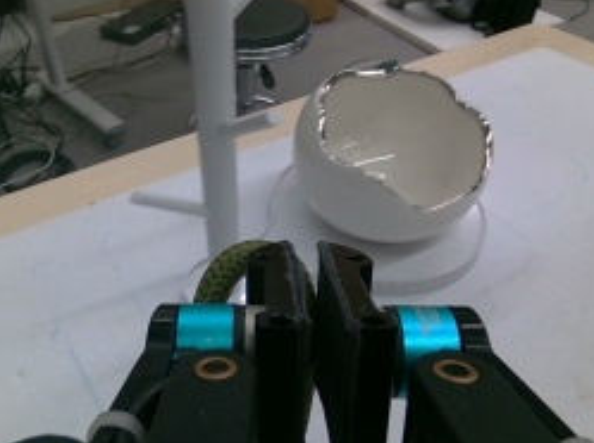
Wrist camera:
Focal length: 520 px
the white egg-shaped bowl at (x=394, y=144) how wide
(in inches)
5 inches

